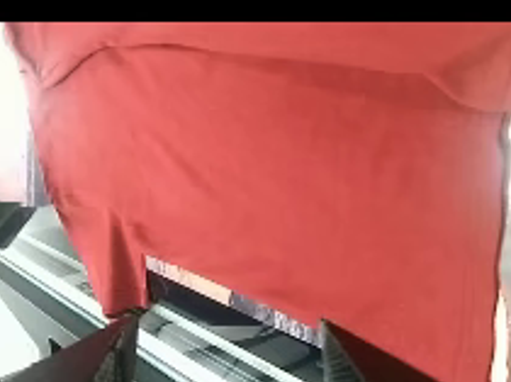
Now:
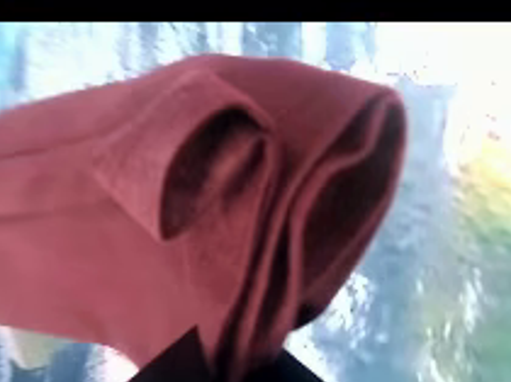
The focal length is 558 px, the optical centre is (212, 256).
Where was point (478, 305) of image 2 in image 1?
out of view
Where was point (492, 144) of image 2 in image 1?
out of view
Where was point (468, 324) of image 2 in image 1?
out of view
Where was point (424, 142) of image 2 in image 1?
out of view
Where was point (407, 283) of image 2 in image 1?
out of view
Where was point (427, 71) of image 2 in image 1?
out of view
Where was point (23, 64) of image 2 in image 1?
out of view
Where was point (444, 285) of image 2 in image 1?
out of view
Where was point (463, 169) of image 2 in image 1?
out of view
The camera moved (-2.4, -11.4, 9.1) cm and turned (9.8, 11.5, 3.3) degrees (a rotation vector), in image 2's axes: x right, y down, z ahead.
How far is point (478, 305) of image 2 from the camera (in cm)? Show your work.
Match in image 1: out of view, so can't triangulate
Depth ~ 24.8 cm
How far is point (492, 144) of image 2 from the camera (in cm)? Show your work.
Match in image 1: out of view, so can't triangulate
Depth ~ 23.5 cm
